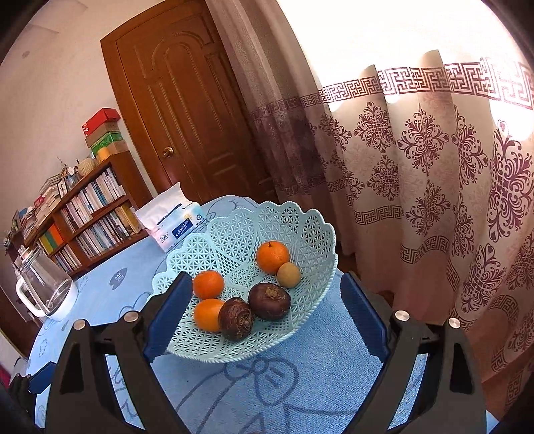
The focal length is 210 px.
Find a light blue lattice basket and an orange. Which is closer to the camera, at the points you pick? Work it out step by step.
Light blue lattice basket: pixel (227, 247), depth ≈ 29.3 cm
Orange: pixel (271, 255), depth ≈ 22.9 cm
Comparison: 22.9 < 29.3
Answer: orange
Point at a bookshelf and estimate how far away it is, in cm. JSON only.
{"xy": [108, 234], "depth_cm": 116.7}
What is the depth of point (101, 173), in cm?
100.0
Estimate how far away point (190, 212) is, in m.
0.425
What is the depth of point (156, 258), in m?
0.384
